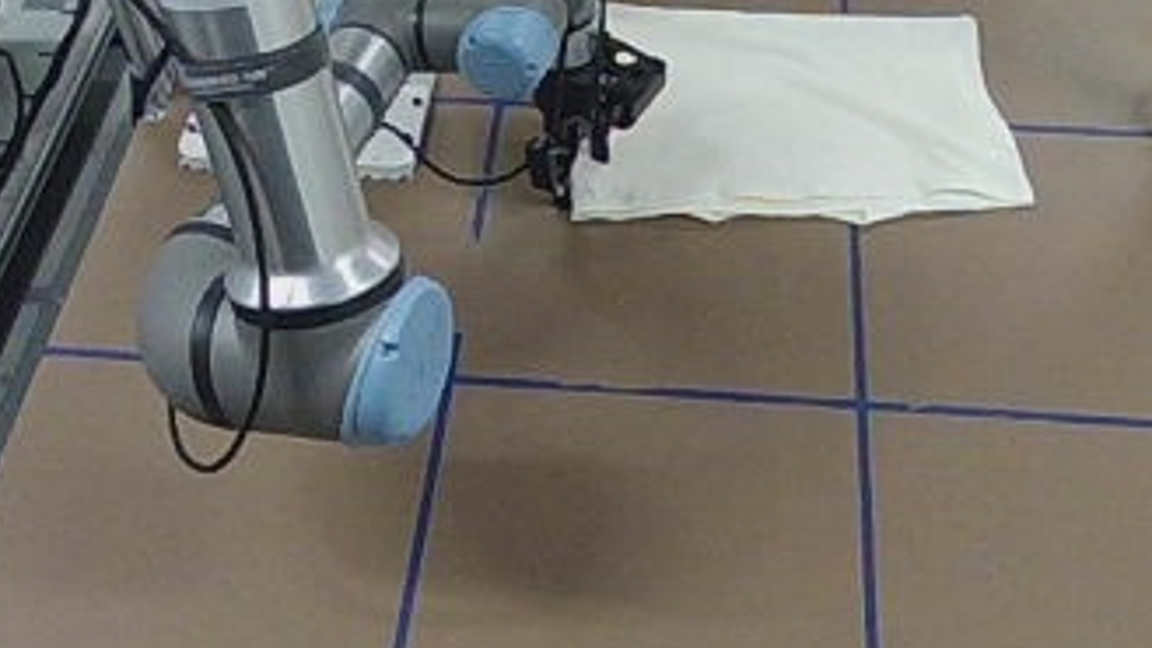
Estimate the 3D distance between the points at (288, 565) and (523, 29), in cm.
50.3
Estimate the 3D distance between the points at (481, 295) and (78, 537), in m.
0.443
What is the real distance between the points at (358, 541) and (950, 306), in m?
0.631
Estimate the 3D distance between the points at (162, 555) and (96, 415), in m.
0.174
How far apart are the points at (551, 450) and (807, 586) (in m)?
0.267
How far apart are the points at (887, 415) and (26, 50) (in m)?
2.164
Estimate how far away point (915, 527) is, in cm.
115.9
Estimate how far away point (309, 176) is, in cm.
77.5
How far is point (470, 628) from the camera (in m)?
1.103
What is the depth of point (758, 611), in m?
1.113
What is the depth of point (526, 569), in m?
1.137
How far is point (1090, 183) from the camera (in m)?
1.409
